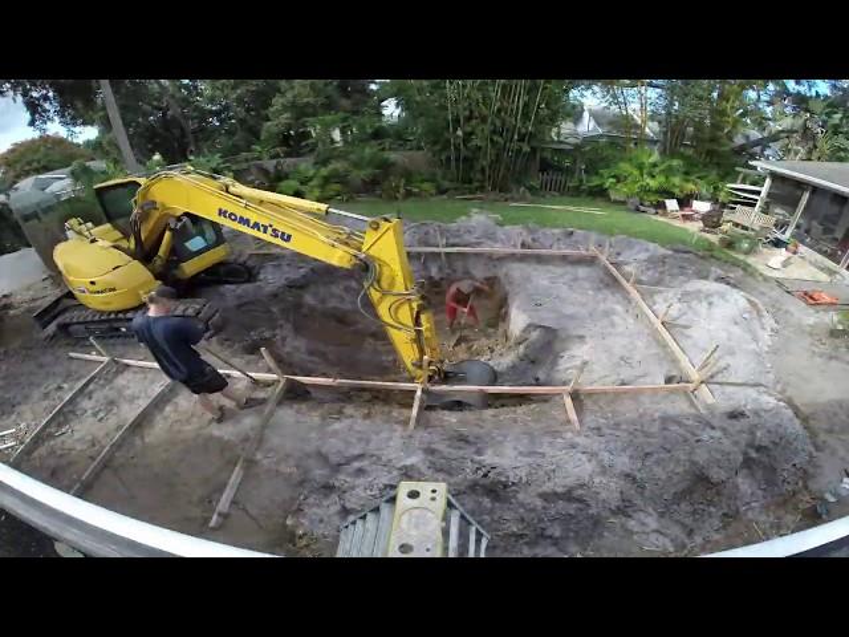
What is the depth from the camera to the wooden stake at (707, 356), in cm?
597.3
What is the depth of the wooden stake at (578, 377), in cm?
589.5
